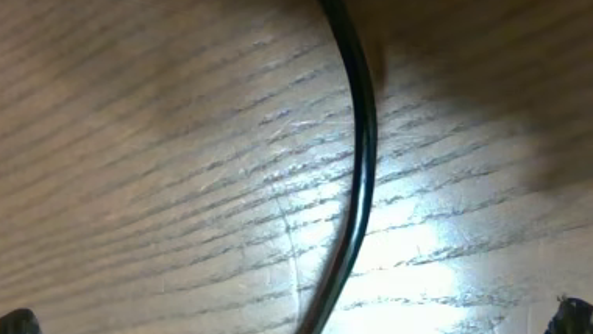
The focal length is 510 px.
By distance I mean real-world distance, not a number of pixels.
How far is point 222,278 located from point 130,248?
0.094 ft

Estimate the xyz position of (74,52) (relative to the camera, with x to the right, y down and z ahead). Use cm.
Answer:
(-5.6, -2.9, 12.7)

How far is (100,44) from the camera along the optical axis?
0.410 ft

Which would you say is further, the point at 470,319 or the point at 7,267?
the point at 7,267

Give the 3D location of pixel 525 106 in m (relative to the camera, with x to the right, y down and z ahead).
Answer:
(0.051, -0.013, 0.113)

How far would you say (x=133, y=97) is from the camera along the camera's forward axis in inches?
5.07

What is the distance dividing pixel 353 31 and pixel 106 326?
0.394 ft

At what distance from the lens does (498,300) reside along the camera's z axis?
5.21 inches

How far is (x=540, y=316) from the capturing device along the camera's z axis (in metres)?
0.132

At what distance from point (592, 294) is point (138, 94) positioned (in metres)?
0.125

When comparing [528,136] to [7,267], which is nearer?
[528,136]

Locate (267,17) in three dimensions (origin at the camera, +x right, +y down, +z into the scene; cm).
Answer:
(-0.7, -3.4, 11.6)

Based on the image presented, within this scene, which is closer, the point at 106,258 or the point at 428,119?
the point at 428,119

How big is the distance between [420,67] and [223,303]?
0.285 ft

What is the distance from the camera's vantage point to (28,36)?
0.127m

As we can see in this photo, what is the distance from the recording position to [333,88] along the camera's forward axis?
0.119 meters

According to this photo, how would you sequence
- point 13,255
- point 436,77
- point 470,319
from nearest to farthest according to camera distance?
point 436,77 < point 470,319 < point 13,255

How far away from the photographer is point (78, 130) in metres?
0.135

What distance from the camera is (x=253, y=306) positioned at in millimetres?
147

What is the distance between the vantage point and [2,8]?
12.6 cm

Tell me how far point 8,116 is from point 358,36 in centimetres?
9.7

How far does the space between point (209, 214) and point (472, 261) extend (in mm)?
70

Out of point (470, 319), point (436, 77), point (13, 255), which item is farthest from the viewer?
point (13, 255)
